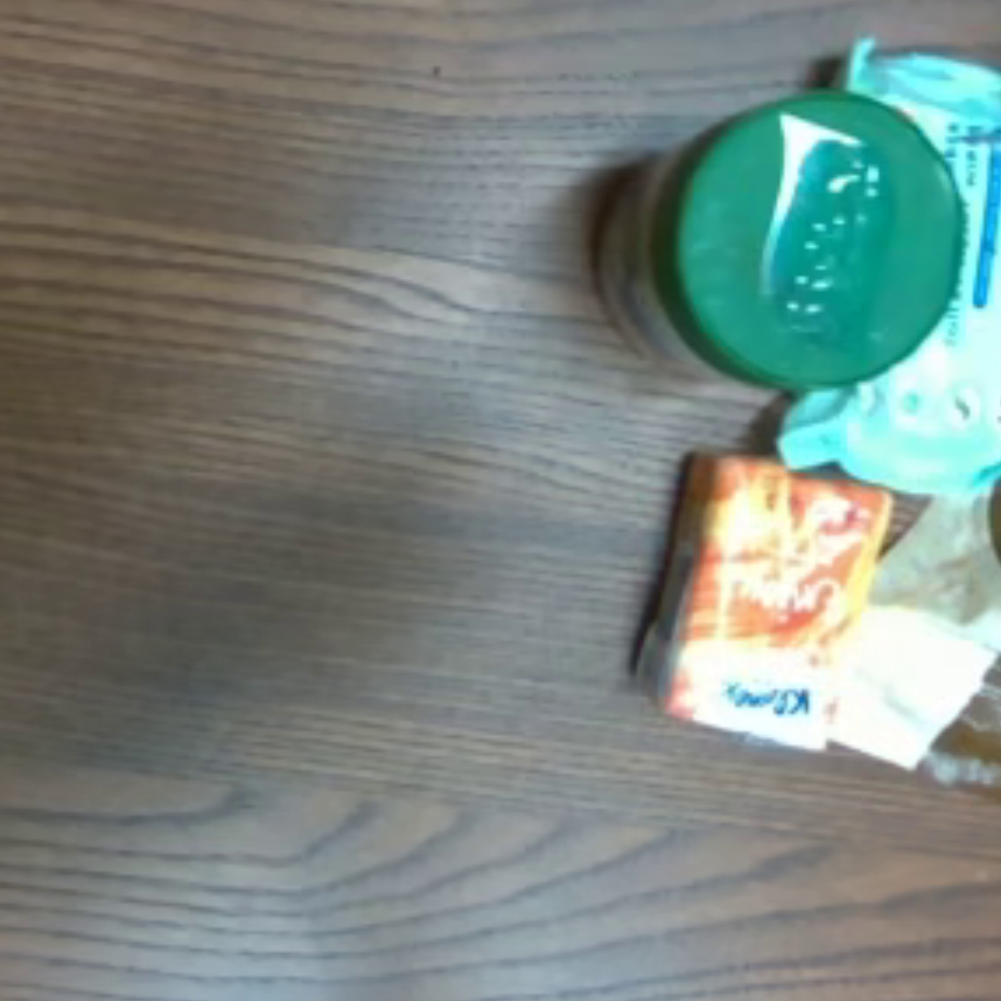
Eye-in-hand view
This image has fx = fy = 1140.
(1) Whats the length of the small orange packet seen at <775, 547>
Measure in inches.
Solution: 2.9
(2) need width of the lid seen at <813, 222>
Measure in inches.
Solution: 2.6
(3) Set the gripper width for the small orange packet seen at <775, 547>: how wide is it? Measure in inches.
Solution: 2.1
